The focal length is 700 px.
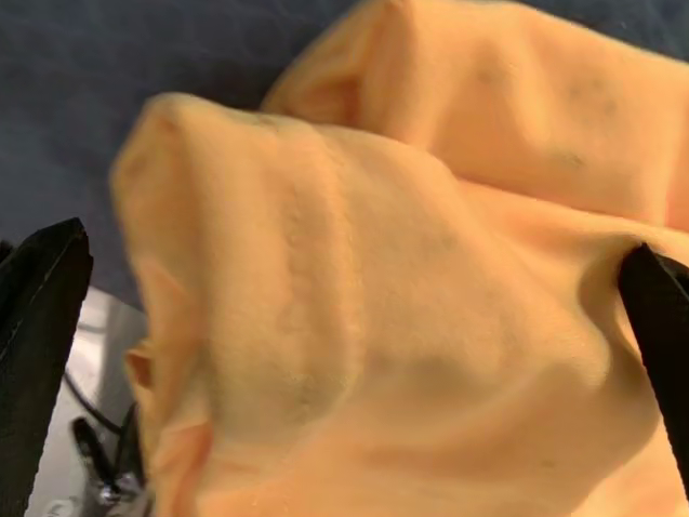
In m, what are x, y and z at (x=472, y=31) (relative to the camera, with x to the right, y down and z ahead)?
(0.018, -0.033, 0.104)

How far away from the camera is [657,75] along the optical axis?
11.6cm

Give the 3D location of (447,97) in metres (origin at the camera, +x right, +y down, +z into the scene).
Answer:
(0.015, -0.024, 0.108)

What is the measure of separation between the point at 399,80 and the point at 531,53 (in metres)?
0.021

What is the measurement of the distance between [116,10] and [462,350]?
0.087 metres

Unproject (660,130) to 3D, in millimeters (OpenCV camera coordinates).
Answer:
(51, -21, 118)

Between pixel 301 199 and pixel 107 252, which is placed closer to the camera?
pixel 301 199

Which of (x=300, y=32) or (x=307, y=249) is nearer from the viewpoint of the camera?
(x=307, y=249)

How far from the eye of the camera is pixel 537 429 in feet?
0.377

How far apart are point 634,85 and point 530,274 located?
0.116 ft

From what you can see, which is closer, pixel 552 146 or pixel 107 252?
pixel 552 146

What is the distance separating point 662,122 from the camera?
11.8 cm

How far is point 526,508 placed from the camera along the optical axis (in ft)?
0.417

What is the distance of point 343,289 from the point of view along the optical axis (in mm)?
97

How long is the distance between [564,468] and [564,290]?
0.104 ft

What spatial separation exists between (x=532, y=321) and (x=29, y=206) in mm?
116

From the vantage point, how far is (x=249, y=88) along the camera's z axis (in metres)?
0.137

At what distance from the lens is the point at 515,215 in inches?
4.50

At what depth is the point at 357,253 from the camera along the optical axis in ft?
0.318

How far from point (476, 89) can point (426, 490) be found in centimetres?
7.2

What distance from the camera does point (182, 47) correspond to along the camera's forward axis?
0.433 ft
